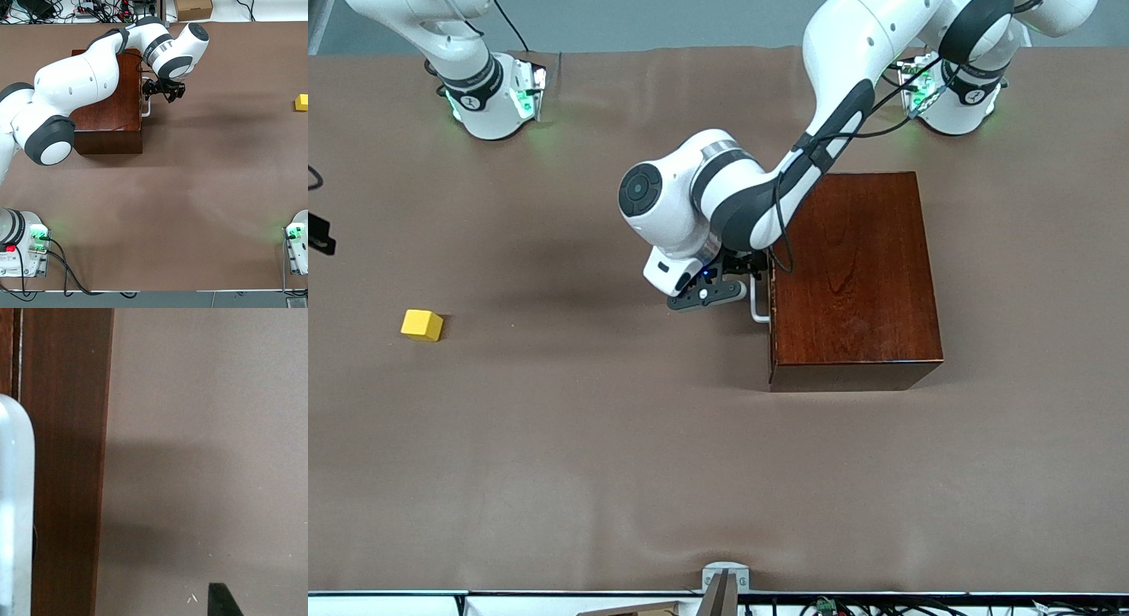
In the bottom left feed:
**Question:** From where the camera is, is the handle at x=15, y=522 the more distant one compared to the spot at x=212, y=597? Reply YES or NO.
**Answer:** NO

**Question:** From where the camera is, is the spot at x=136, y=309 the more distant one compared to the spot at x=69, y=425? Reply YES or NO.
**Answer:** YES

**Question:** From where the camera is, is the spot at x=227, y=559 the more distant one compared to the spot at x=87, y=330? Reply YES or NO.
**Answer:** YES

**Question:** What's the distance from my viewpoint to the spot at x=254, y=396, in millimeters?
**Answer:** It's about 235mm away.

